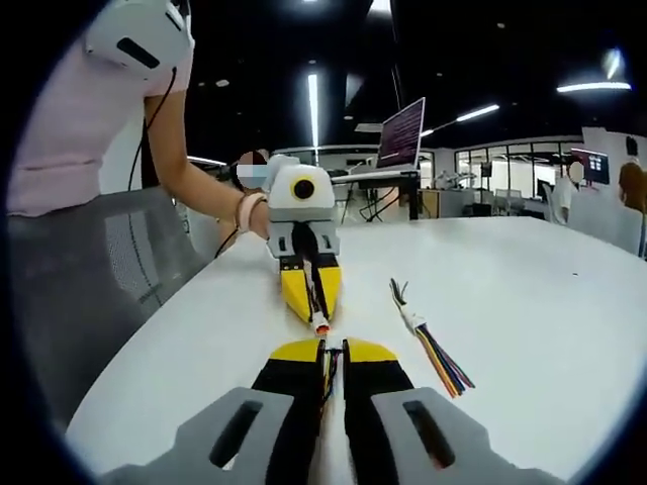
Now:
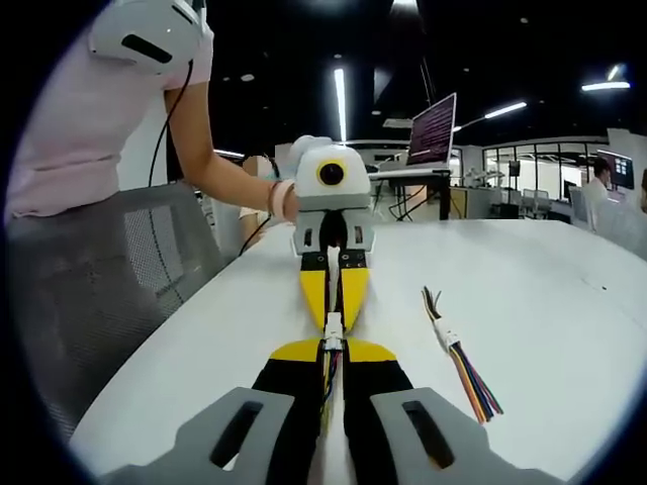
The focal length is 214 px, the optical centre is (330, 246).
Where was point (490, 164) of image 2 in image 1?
[462, 165]
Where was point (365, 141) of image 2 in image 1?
[337, 147]
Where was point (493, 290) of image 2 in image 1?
[460, 279]
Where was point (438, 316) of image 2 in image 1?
[403, 303]
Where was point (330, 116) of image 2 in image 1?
[302, 122]
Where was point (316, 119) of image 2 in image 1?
[289, 125]
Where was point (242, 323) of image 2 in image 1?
[220, 319]
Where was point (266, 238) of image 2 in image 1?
[240, 243]
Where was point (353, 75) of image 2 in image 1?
[326, 81]
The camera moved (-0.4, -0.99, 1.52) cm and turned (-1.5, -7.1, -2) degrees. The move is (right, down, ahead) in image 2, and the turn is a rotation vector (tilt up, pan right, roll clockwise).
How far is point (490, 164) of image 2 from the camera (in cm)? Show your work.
Same point in image 1: (462, 165)
Lens distortion: too large to triangulate
Estimated depth: about 444.4 cm
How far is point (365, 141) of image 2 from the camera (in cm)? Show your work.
Same point in image 1: (337, 147)
Lens distortion: too large to triangulate
Estimated depth: about 543.0 cm
